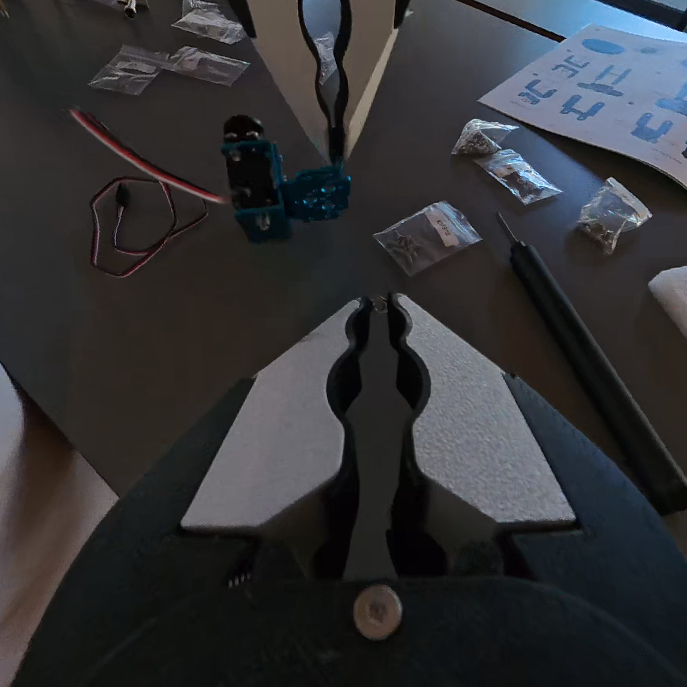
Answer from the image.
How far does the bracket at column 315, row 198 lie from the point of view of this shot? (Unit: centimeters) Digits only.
21.6

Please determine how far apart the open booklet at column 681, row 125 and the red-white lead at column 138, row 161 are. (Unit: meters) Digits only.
0.426

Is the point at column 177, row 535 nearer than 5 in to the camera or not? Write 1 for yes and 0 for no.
1

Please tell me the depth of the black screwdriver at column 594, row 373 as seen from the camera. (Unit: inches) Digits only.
7.4

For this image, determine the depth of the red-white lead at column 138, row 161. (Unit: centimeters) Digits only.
23.1

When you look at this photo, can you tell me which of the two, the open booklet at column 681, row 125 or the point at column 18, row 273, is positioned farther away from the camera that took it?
open booklet at column 681, row 125

